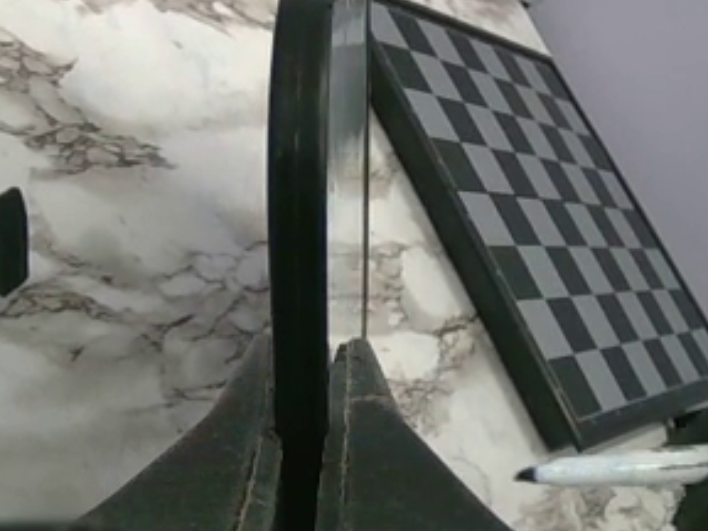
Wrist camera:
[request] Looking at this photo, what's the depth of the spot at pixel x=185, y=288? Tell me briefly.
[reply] From the viewpoint of this photo, the spot at pixel x=185, y=288 is 368 millimetres away.
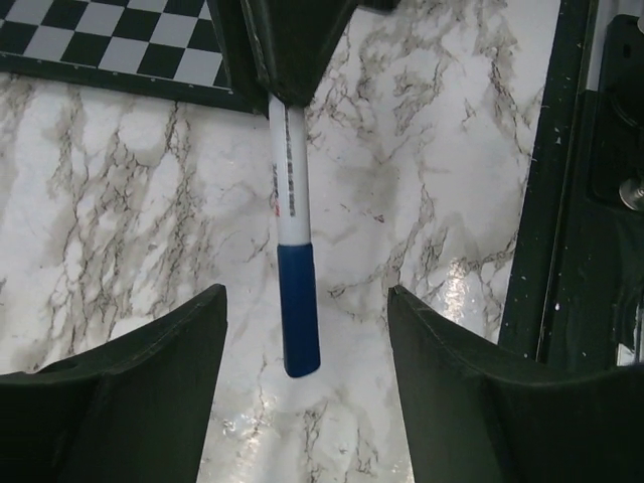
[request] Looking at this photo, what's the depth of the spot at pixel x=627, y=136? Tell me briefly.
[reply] From the viewpoint of this photo, the spot at pixel x=627, y=136 is 332 millimetres away.
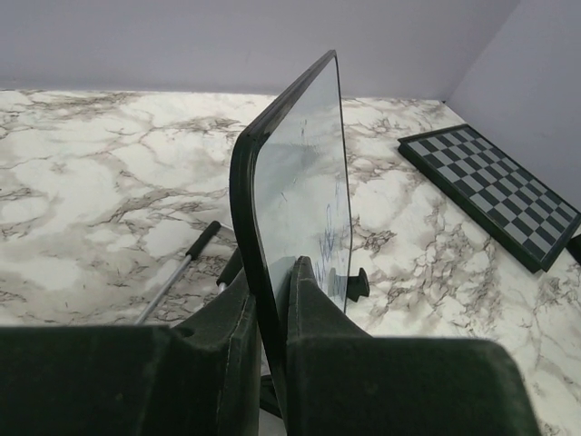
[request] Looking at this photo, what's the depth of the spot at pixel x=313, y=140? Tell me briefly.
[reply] From the viewpoint of this photo, the spot at pixel x=313, y=140 is 184 millimetres away.
